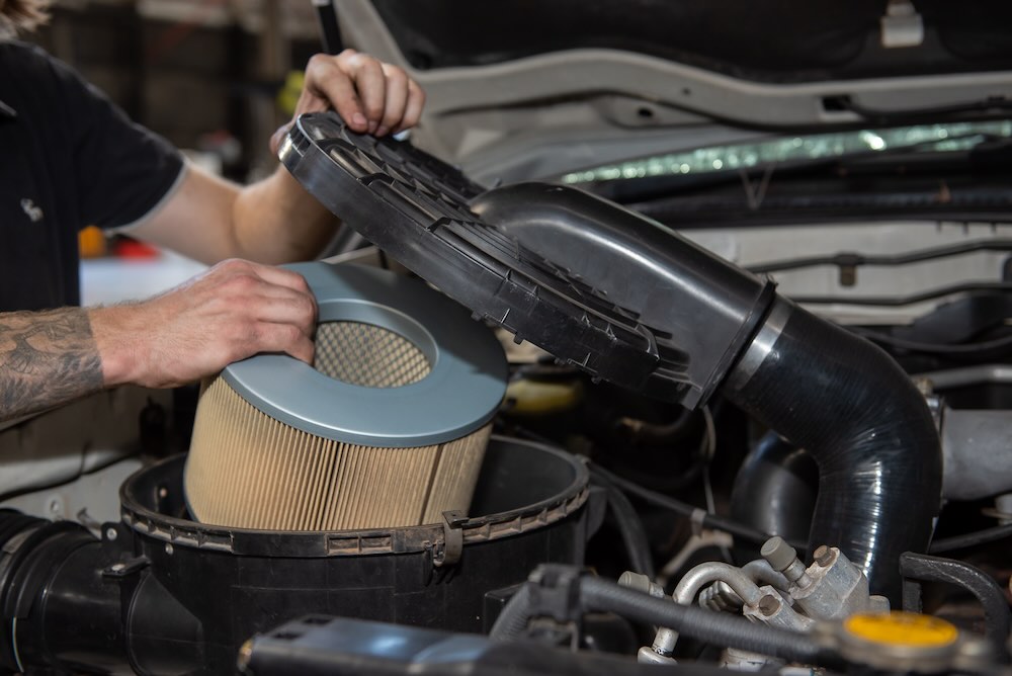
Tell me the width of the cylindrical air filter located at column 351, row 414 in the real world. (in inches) Around 9.4 inches
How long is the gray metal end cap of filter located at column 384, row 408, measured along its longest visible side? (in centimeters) Around 19.6 centimeters
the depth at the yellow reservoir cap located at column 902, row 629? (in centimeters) Around 75.9 centimeters
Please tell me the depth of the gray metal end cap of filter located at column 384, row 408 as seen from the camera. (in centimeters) Around 102.0 centimeters
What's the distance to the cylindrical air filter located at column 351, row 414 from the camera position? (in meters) Around 1.003 meters
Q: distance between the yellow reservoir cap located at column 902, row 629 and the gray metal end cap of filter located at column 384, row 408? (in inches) Around 15.6 inches
